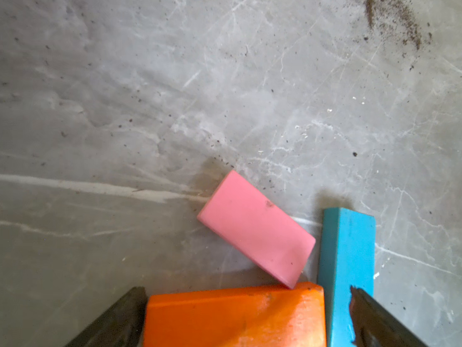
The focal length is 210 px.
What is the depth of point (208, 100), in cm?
12.3
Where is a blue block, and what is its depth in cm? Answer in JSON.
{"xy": [346, 260], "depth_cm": 12.1}
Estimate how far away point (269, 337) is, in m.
0.10
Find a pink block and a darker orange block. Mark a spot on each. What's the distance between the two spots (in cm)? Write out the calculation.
Pink block: pixel (239, 213), depth: about 10.5 cm
Darker orange block: pixel (218, 330), depth: about 9.0 cm
Offset in the image plane: about 4.6 cm
Depth offset = 10.5 - 9.0 = 1.5 cm
Total distance = sqrt(offset in the image plane^2 + depth offset^2) = sqrt(4.6^2 + 1.5^2) = 4.8 cm
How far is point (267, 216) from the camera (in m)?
0.11
